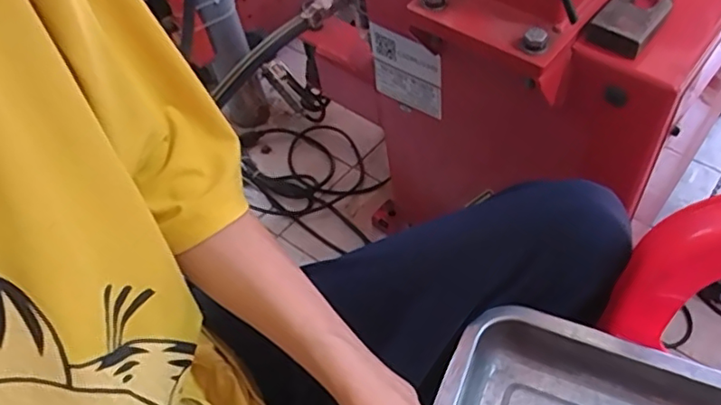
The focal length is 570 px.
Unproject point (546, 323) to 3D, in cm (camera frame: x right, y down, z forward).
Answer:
(14.2, 9.1, 41.4)

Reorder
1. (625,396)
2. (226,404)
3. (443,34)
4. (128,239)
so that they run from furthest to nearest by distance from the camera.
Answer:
(443,34) → (226,404) → (625,396) → (128,239)

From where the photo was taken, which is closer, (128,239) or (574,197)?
(128,239)

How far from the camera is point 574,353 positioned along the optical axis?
1.357 feet

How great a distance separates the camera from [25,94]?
27.1cm

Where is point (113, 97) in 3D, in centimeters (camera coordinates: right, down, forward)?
(-12.5, -5.4, 32.9)

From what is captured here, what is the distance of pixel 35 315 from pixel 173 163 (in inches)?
5.21

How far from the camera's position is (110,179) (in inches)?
12.44

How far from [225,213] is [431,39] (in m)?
0.286

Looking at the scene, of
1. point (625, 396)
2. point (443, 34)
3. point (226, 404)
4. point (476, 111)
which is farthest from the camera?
point (476, 111)

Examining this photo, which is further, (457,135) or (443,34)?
(457,135)

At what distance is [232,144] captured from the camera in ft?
1.343

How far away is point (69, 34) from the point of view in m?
0.287

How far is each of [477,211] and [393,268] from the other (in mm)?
86

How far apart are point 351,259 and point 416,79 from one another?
29.0cm

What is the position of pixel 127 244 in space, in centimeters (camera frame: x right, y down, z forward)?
(-12.2, 2.3, 33.4)

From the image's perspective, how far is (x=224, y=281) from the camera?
389 mm

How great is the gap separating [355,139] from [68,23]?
3.044 feet

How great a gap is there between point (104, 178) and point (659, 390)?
0.387 meters

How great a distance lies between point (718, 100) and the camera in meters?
1.139

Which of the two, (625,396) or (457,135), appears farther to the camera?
(457,135)

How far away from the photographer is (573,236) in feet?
1.375

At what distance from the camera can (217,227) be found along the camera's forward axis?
390 millimetres
